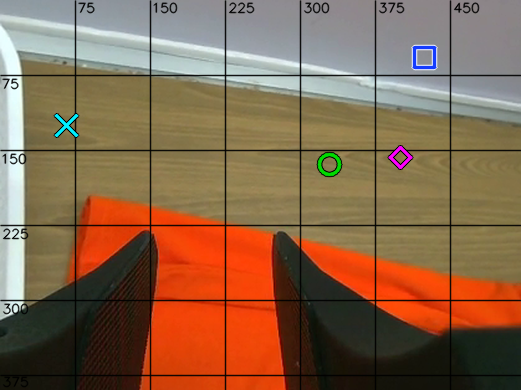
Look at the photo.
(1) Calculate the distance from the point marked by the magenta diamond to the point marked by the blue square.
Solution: 12.3 cm
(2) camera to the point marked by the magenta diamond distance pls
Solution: 53.7 cm
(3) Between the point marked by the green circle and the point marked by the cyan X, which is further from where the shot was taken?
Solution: The point marked by the green circle
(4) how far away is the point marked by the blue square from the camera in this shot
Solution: 55.9 cm
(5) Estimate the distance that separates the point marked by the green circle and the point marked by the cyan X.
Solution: 25.0 cm
